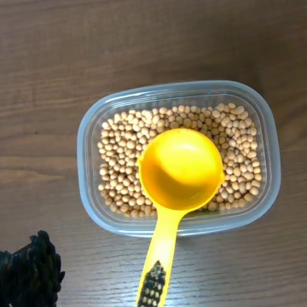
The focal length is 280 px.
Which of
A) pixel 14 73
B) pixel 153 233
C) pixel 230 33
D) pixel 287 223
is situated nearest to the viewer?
pixel 153 233

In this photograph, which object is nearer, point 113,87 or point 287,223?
point 287,223

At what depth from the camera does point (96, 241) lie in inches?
11.81

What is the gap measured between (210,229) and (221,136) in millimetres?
83

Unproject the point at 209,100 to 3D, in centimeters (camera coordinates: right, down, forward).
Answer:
(4.7, -4.5, 23.0)

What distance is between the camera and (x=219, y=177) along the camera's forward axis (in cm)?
21.0

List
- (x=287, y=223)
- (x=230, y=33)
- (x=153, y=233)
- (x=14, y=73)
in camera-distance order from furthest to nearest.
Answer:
(x=14, y=73) > (x=230, y=33) > (x=287, y=223) > (x=153, y=233)

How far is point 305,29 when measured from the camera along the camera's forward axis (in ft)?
0.92

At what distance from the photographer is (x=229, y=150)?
234 mm

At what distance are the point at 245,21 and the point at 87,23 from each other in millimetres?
179

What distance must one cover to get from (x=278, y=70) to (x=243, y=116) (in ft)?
0.30

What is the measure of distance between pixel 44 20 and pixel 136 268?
0.30 m

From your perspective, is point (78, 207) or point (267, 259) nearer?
point (267, 259)

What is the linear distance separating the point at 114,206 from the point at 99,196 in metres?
0.01

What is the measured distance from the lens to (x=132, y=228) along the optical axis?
22.1cm

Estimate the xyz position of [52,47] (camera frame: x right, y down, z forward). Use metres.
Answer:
(-0.115, -0.122, 0.331)

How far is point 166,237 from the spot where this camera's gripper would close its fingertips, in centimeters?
12.0

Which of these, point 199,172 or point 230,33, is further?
point 230,33

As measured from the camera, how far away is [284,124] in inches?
10.81

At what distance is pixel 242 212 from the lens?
20.7 cm

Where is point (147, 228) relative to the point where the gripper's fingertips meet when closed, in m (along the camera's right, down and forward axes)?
(-0.015, 0.024, 0.125)

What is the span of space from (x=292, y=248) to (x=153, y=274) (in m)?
0.15

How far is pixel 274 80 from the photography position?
28.0 cm

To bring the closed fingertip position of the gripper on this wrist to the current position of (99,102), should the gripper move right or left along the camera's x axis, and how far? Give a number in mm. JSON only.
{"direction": "left", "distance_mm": 54}

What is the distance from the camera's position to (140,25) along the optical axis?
12.34 inches

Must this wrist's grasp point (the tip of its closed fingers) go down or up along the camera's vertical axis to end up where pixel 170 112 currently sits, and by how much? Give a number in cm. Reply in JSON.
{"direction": "up", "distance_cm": 7.0}

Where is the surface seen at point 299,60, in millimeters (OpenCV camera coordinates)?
(155, -100, 278)
